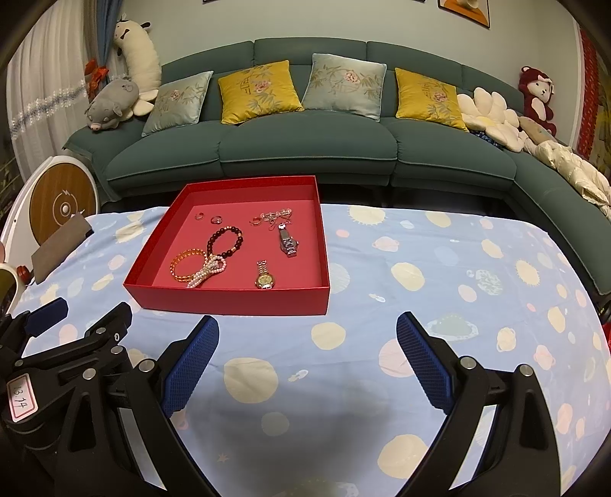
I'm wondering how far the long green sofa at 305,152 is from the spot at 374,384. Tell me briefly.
Looks like 78.9 cm.
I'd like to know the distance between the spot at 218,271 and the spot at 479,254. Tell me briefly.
Somewhere around 39.7 cm.
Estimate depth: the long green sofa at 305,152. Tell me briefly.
The camera is 81.4 cm from the long green sofa at 305,152.
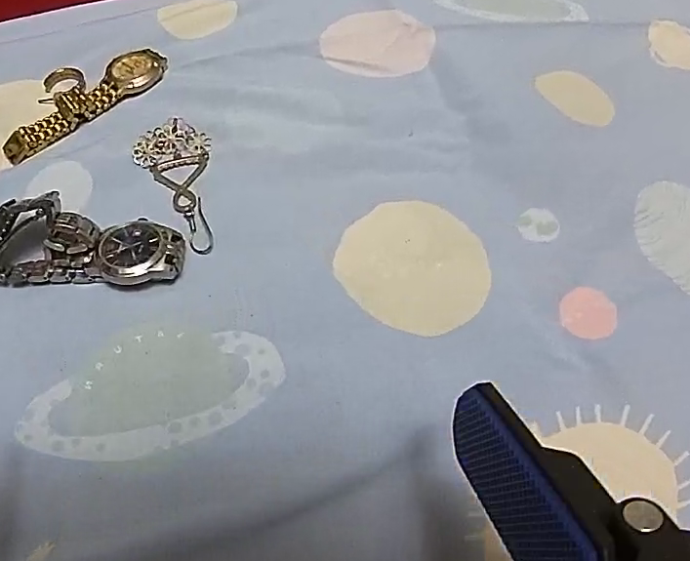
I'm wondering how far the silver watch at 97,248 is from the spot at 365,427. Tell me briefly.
Looks like 9.5 cm.
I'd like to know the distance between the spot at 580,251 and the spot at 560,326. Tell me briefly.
Somewhere around 2.8 cm.
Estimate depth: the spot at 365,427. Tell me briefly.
The camera is 15.2 cm from the spot at 365,427.
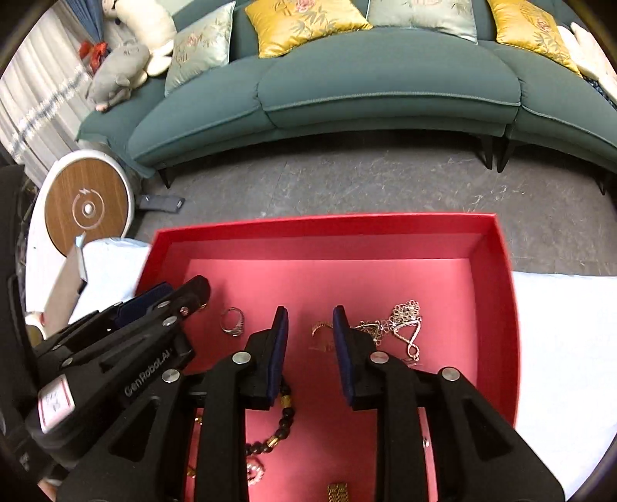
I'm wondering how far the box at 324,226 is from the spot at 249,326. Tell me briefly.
Looks like 8.8 cm.
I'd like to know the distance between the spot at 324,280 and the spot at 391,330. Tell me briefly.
Somewhere around 5.7 cm.
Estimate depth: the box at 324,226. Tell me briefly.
The camera is 13.5 cm from the box at 324,226.
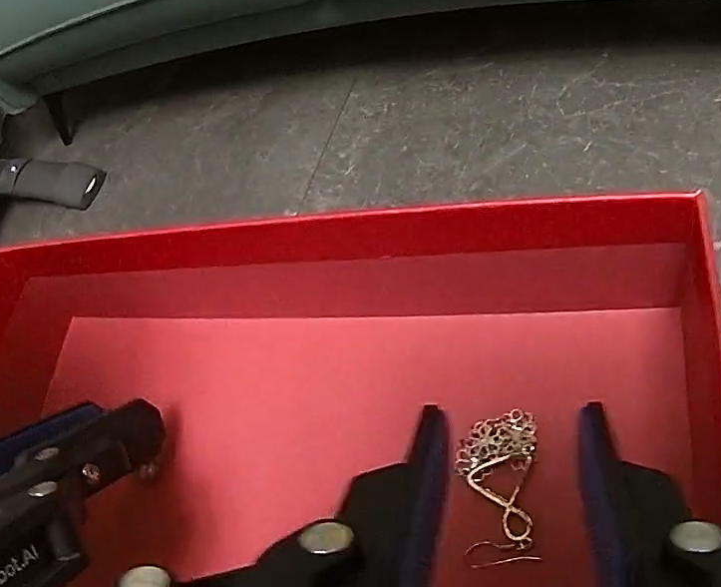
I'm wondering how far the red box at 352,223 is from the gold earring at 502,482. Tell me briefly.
Looks like 7.5 cm.
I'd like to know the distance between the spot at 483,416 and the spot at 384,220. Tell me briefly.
Somewhere around 5.8 cm.
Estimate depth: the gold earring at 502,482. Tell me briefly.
The camera is 14.8 cm from the gold earring at 502,482.
